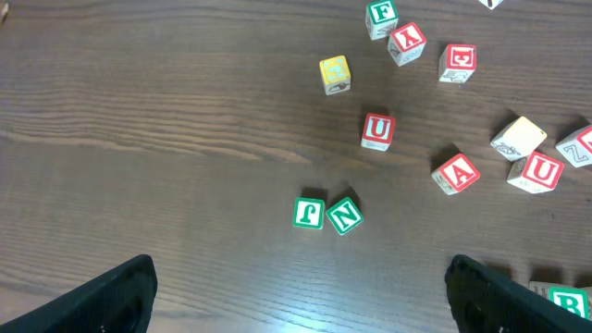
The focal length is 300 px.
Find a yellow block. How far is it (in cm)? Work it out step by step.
Location: (334, 66)
Endpoints: (322, 73), (347, 66)
Apparent size = sqrt((347 - 322)^2 + (73 - 66)^2) = 26 px
Real size: about 2.9 cm
Depth = focal length * real size / apparent size = 300 * 2.9 / 26 = 33.5 cm
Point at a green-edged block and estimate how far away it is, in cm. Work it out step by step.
Location: (344, 214)
Endpoints: (336, 204), (353, 228)
Apparent size = sqrt((353 - 336)^2 + (228 - 204)^2) = 29 px
Real size: about 2.9 cm
Depth = focal length * real size / apparent size = 300 * 2.9 / 29 = 30.0 cm
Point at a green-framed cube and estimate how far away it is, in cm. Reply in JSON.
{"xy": [379, 15], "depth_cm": 34.9}
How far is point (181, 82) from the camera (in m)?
0.404
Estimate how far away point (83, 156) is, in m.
0.404
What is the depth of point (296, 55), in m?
0.387
